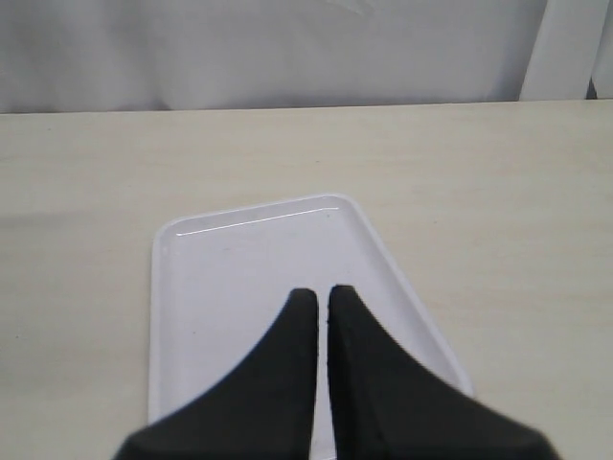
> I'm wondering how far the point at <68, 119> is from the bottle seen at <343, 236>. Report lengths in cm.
I can't spot any bottle.
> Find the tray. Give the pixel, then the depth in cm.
<239, 278>, 40.0 cm
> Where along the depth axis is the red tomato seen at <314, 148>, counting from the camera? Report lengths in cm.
I can't tell, because I don't see any red tomato.
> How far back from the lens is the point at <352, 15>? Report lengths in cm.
Its depth is about 65.7 cm.
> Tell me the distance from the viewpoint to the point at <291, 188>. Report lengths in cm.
Roughly 51.9 cm.
